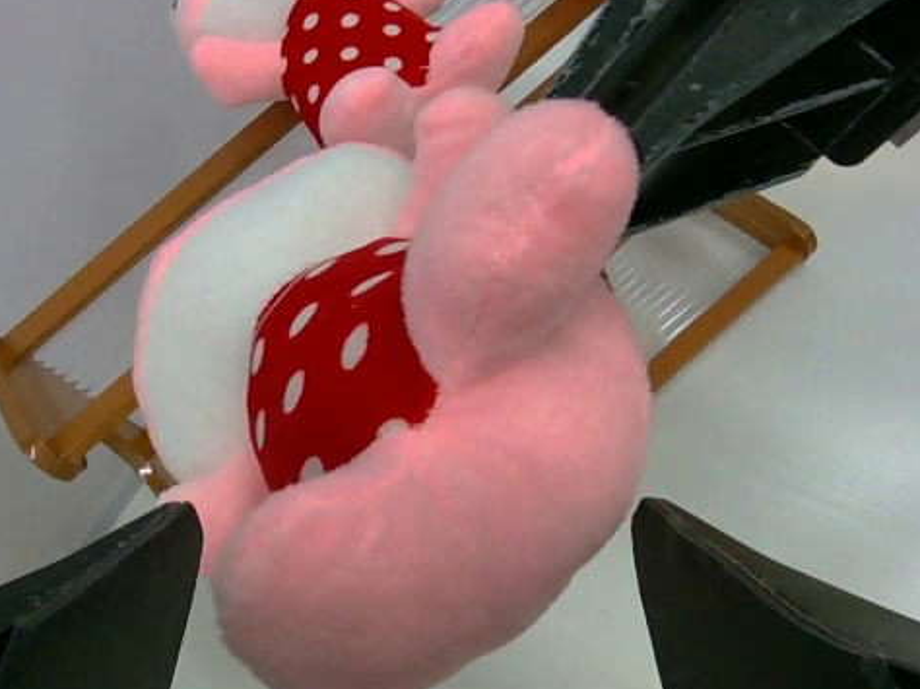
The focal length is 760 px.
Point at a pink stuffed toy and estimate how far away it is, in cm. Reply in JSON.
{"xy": [327, 33], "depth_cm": 34.4}
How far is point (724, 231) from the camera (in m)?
0.633
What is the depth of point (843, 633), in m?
0.081
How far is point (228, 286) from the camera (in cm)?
17.9
